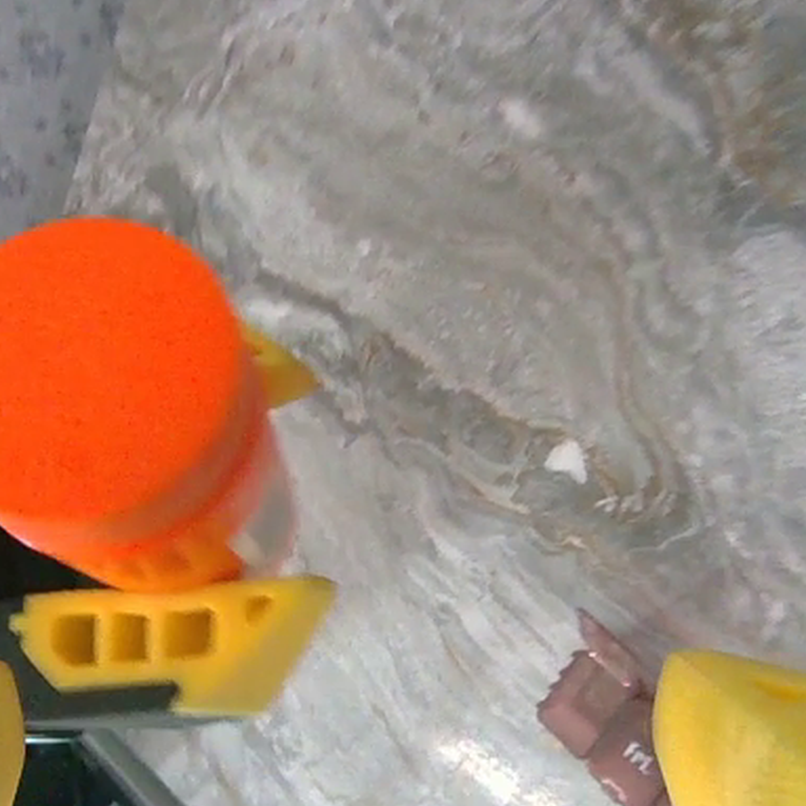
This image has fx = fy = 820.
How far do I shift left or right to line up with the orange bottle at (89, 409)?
From here, 3.6 cm to the left.
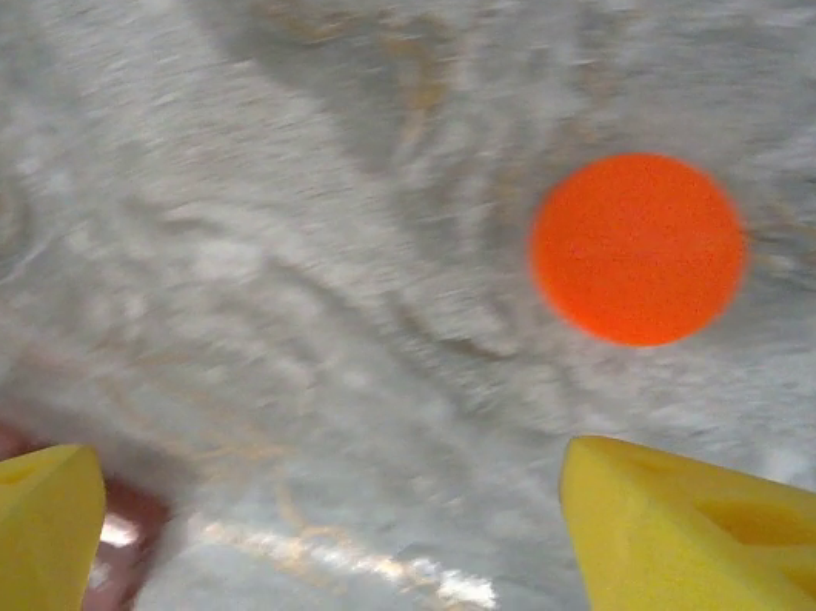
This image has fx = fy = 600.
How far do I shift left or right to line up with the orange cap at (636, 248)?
From here, 8.0 cm to the right.
